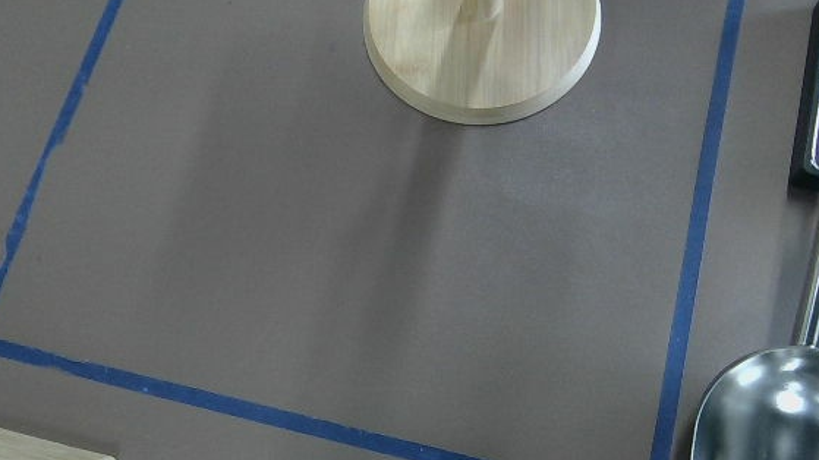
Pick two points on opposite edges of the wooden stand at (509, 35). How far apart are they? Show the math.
True size ≈ 14.7 cm
Edges: (365, 35), (598, 35)
Size in pixels = 598 − 365 = 233 px
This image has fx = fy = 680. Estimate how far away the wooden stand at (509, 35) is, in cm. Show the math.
Depth = focal length × true size / size in pixels = 680 × 14.7 / 233 = 42.9 cm
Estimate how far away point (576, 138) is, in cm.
41.7
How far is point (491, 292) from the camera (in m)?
0.395
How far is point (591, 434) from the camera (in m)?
0.373
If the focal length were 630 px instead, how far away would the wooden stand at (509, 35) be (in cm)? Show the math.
Depth = focal length × true size / size in pixels = 630 × 14.7 / 233 = 39.7 cm
